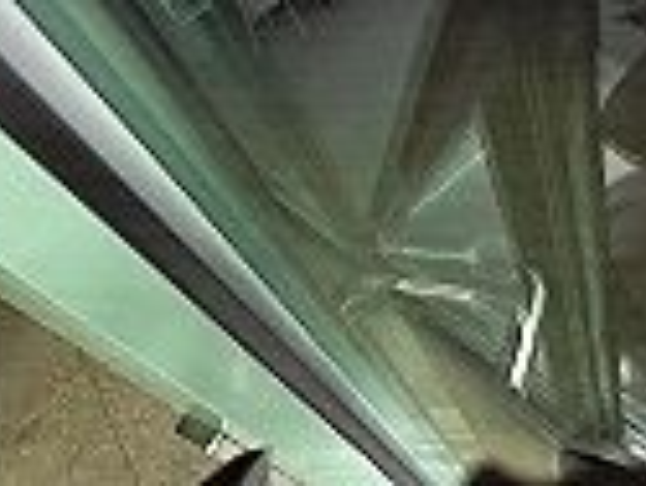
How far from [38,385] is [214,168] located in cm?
140.4

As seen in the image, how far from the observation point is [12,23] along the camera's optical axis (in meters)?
0.127

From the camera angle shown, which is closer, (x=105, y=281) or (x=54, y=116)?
(x=54, y=116)

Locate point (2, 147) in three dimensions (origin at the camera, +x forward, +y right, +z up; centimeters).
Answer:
(14.5, -9.4, 2.8)

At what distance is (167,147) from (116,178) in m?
0.022

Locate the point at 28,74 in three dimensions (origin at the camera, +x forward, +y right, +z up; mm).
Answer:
(139, -83, 48)

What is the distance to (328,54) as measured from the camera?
140 millimetres

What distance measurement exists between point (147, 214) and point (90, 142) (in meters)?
0.035

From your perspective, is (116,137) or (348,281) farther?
(348,281)

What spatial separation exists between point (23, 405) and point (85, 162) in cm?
142.0

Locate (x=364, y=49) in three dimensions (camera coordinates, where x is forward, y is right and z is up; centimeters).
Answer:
(13.3, 1.2, 5.5)

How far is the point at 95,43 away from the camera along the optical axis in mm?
146

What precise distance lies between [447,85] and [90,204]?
125 mm

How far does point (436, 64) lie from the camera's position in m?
0.130

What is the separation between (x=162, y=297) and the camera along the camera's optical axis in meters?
0.210

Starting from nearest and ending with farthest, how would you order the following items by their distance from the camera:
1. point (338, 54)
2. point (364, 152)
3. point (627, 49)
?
point (627, 49), point (338, 54), point (364, 152)

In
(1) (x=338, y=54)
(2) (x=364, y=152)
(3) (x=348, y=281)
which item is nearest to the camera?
(1) (x=338, y=54)

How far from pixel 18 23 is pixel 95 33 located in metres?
0.020

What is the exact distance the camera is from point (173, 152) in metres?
0.182

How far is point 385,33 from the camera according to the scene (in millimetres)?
125

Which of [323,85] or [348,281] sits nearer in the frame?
[323,85]

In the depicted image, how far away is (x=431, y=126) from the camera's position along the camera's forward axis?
15.3 cm

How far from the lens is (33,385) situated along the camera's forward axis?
1328 mm
